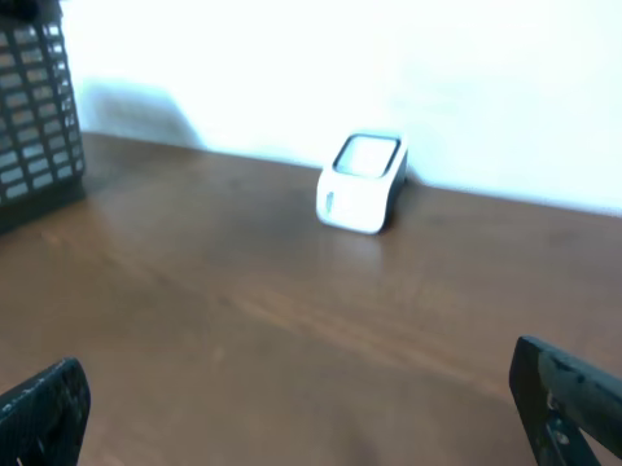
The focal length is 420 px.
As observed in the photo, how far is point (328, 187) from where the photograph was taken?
0.515 metres

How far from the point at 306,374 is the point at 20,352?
256mm

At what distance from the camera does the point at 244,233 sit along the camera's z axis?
523mm

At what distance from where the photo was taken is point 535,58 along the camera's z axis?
49.8cm

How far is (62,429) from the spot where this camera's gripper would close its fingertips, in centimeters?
4.6

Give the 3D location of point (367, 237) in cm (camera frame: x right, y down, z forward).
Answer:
(6.6, 0.5, 50.7)

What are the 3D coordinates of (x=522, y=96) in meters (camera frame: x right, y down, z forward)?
(0.256, -0.166, 0.522)

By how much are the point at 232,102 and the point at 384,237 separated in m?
0.387

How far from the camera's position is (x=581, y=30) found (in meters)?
0.468

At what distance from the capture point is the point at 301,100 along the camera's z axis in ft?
2.165

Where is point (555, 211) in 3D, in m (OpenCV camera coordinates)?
(0.310, -0.027, 0.550)

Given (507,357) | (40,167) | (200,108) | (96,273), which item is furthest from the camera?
(200,108)

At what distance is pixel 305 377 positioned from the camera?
13.05 inches

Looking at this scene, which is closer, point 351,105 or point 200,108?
point 351,105

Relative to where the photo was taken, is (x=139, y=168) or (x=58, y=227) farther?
(x=139, y=168)

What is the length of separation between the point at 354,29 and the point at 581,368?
58.1 centimetres

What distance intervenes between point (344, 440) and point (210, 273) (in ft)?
0.763

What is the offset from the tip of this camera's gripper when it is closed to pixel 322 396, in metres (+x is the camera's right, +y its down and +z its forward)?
(0.014, 0.088, 0.221)

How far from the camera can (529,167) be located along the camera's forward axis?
0.556 metres

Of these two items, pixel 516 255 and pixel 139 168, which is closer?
pixel 516 255

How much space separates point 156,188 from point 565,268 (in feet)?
1.824

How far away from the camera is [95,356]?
0.353m

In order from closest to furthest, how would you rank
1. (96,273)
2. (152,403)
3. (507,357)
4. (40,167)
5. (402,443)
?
(402,443) < (152,403) < (507,357) < (96,273) < (40,167)

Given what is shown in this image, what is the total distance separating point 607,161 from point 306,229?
36.5 cm

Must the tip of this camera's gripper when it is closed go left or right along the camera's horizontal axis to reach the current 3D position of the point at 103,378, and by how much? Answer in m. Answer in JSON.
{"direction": "left", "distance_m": 0.164}

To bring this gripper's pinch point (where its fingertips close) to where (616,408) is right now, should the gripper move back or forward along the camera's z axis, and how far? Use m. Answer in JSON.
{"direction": "back", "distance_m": 0.025}

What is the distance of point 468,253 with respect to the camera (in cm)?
47.5
